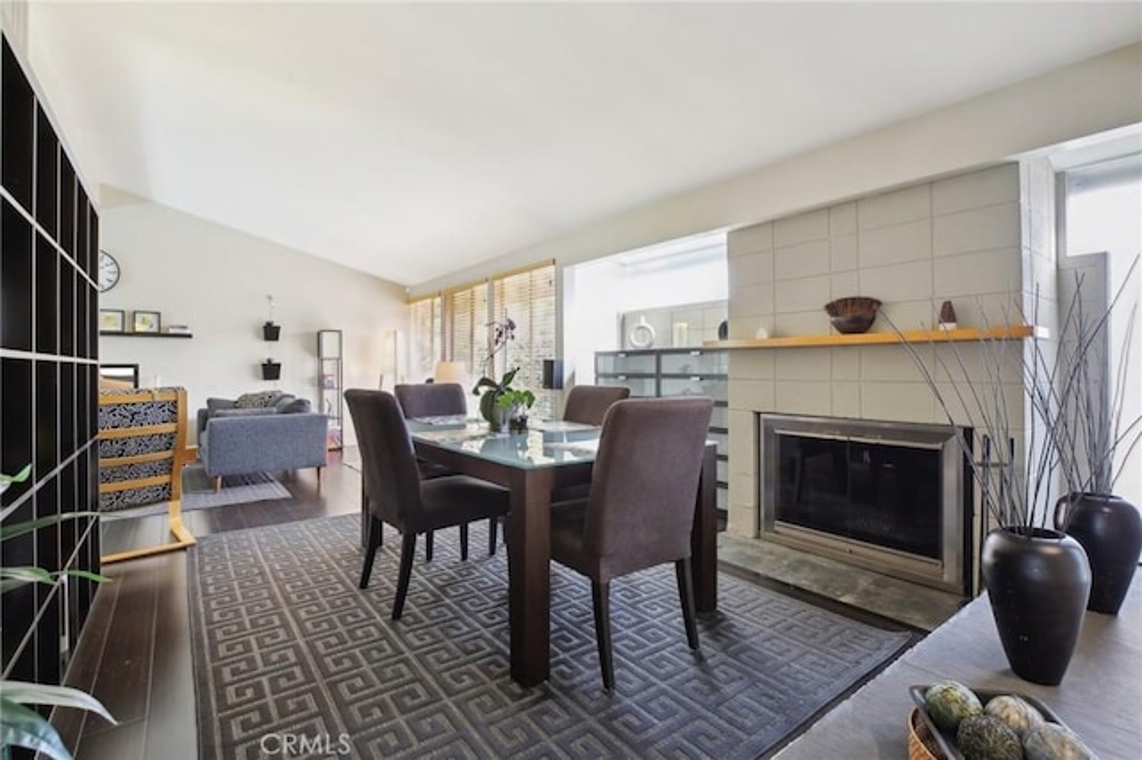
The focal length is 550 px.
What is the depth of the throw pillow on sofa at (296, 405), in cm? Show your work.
Endpoints: (276, 407), (311, 405)
True size: about 33.4 cm
Apparent size = sqrt((311 - 276)^2 + (407 - 405)^2) = 35 px
Depth = focal length * true size / apparent size = 550 * 33.4 / 35 = 524.9 cm
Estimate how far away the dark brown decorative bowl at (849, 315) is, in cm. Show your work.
Endpoints: (824, 307), (881, 307)
True size: about 30.3 cm
Apparent size = 881 - 824 = 57 px
Depth = focal length * true size / apparent size = 550 * 30.3 / 57 = 292.4 cm
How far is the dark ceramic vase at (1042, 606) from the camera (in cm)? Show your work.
Endpoints: (1035, 527), (1036, 684)
True size: about 30.6 cm
Apparent size = sqrt((1036 - 1035)^2 + (684 - 527)^2) = 157 px
Depth = focal length * true size / apparent size = 550 * 30.6 / 157 = 107.2 cm
